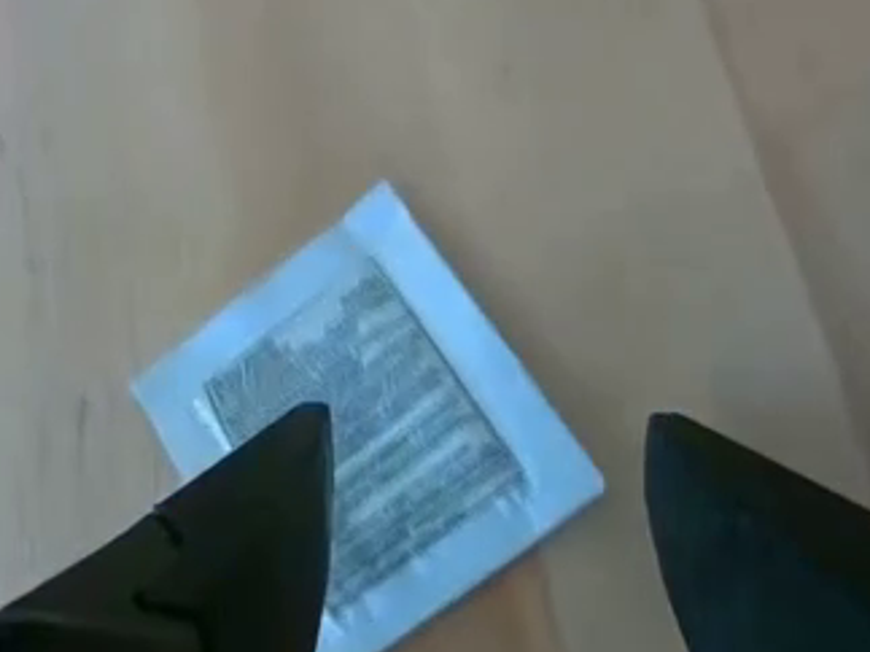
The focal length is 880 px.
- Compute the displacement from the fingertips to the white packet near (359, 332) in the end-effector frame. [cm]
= left: 1.9, up: 0.5, forward: 2.7
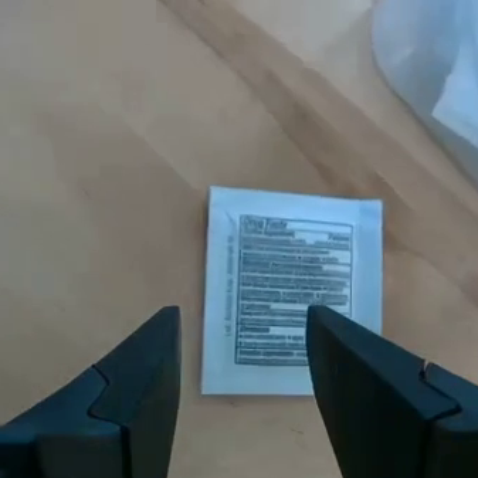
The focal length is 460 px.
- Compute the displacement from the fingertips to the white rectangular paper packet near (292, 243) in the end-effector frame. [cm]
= right: 1.3, up: 1.2, forward: 2.8
